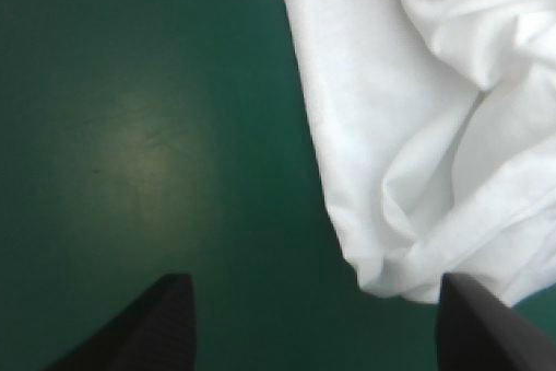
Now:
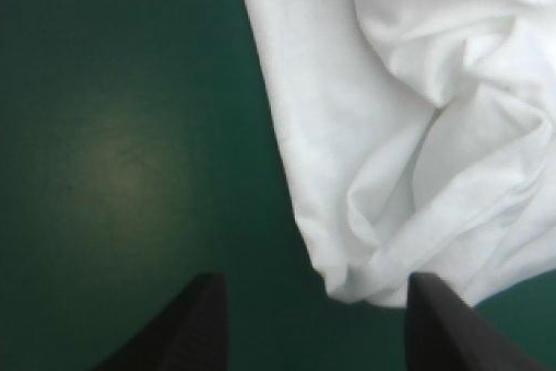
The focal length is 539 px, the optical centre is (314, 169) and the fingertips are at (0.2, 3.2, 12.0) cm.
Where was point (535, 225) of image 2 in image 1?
out of view
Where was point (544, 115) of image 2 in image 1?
out of view
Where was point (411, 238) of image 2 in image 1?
[454, 230]
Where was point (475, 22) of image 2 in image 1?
out of view
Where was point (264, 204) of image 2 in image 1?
[294, 191]
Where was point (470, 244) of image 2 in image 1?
[515, 238]
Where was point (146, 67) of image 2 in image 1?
[176, 47]
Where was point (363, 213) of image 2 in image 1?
[398, 203]
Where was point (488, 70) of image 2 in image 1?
[542, 49]
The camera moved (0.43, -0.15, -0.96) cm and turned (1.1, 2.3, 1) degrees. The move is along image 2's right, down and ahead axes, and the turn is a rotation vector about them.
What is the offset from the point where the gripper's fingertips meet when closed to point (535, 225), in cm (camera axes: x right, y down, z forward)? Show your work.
Same point in image 1: out of view, so can't triangulate
Depth ≈ 19.0 cm
Right of the camera = (x − centre x) × depth / focal length = (535 − 314) × 19.0 / 539 = 7.8 cm
Down from the camera = (y − centre y) × depth / focal length = (225 − 169) × 19.0 / 539 = 2.0 cm
From the fingertips = (right, down, depth) − fingertips = (7.8, 2.0, 19.0) − (0.2, 3.2, 12.0) = (7.6, -1.2, 7.0) cm
Would the fingertips close on that exact spot? no
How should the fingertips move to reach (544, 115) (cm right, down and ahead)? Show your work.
Same point in image 1: out of view, so can't triangulate
Depth ≈ 17.4 cm
Right of the camera = (x − centre x) × depth / focal length = (544 − 314) × 17.4 / 539 = 7.4 cm
Down from the camera = (y − centre y) × depth / focal length = (115 − 169) × 17.4 / 539 = -1.7 cm
From the fingertips = (right, down, depth) − fingertips = (7.4, -1.7, 17.4) − (0.2, 3.2, 12.0) = (7.2, -4.9, 5.4) cm
Would the fingertips close on that exact spot? no
